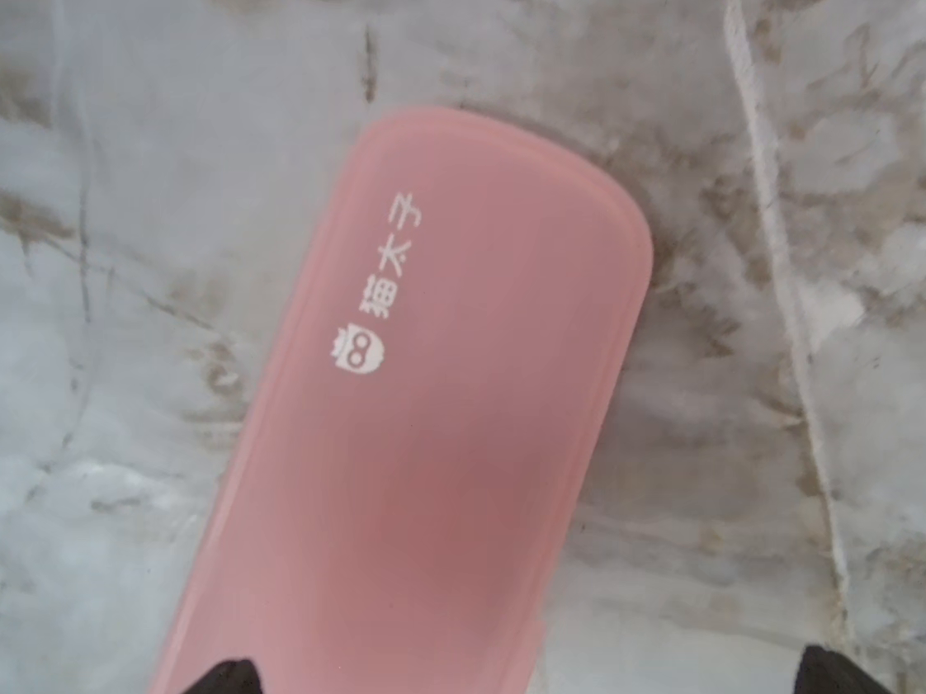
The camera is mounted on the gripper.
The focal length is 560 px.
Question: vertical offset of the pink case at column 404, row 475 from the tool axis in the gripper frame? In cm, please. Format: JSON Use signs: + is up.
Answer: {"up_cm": 0.3}

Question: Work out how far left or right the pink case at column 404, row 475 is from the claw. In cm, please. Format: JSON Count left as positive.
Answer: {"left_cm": 3.1}

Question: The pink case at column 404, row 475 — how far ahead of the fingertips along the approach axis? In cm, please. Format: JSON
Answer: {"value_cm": 5.0}

